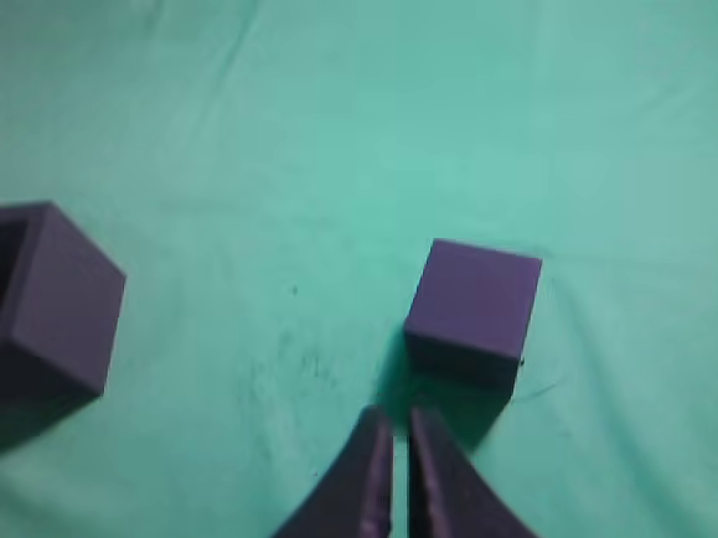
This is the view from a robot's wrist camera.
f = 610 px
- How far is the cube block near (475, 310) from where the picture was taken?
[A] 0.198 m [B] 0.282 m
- [B] 0.282 m
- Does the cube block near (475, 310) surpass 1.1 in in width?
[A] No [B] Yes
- [B] Yes
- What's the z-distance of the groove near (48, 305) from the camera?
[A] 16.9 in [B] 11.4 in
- [B] 11.4 in
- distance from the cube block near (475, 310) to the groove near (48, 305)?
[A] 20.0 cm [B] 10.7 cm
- [A] 20.0 cm
